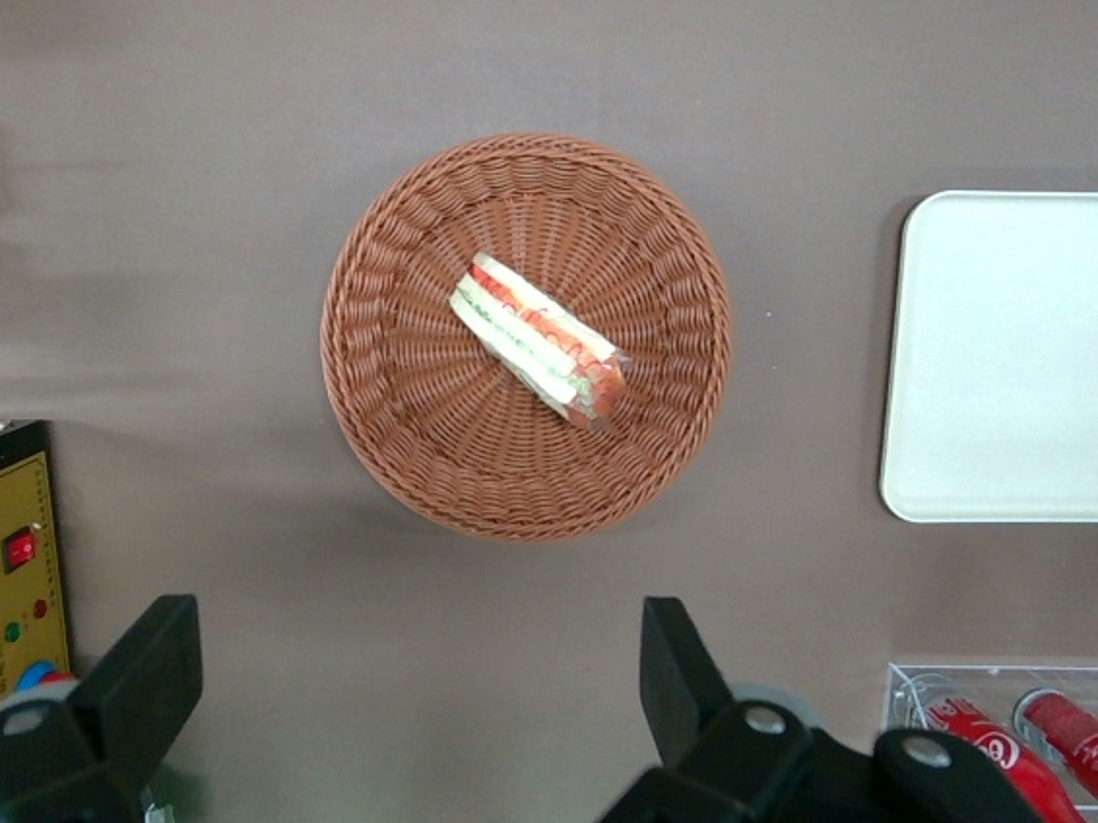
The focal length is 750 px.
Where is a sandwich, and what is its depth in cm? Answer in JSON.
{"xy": [536, 336], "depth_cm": 48.4}
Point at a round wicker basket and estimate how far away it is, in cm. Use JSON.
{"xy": [421, 416], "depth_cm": 58.9}
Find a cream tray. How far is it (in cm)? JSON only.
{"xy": [1000, 358], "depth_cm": 60.0}
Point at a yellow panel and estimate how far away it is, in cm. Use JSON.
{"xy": [0, 563], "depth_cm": 52.4}
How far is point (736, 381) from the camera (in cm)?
60.2
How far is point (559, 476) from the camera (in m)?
0.587
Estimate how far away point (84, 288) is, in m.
0.582
